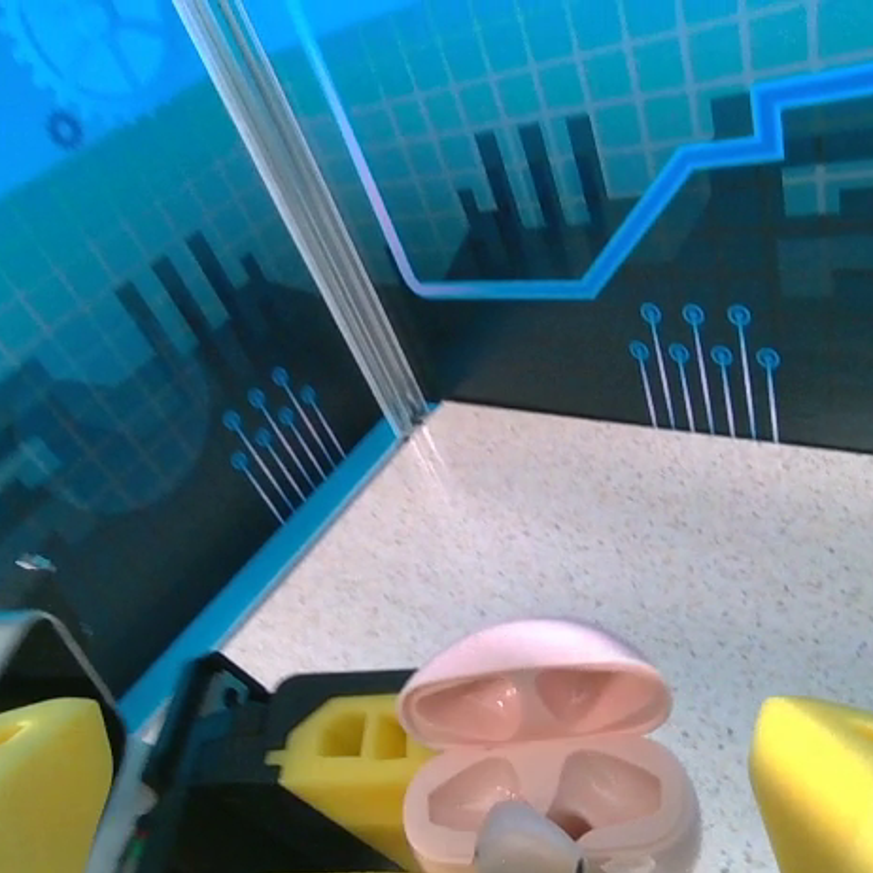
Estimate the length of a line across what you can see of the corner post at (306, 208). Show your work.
Real size ≈ 5.5 cm
Endpoints: (283, 220), (331, 197)
Size in the image = √((331 − 283)² + (220 − 197)²) = 53 px
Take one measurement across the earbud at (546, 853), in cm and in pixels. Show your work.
Real size ≈ 1.6 cm
Endpoints: (477, 843), (584, 860)
Size in the image = √((584 − 477)² + (860 − 843)²) = 108 px
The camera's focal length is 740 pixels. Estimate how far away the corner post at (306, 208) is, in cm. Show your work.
Distance from the camera = focal length × real size ÷ size in the image = 740 × 5.5 ÷ 53 = 76.8 cm
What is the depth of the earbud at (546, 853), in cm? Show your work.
Distance from the camera = focal length × real size ÷ size in the image = 740 × 1.6 ÷ 108 = 11.0 cm
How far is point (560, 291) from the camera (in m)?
0.67
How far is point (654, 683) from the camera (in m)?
0.12
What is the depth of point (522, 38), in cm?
53.3
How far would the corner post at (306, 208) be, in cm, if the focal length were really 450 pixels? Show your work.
Distance from the camera = focal length × real size ÷ size in the image = 450 × 5.5 ÷ 53 = 46.7 cm
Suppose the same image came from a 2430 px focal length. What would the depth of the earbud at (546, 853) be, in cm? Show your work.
Distance from the camera = focal length × real size ÷ size in the image = 2430 × 1.6 ÷ 108 = 36.0 cm
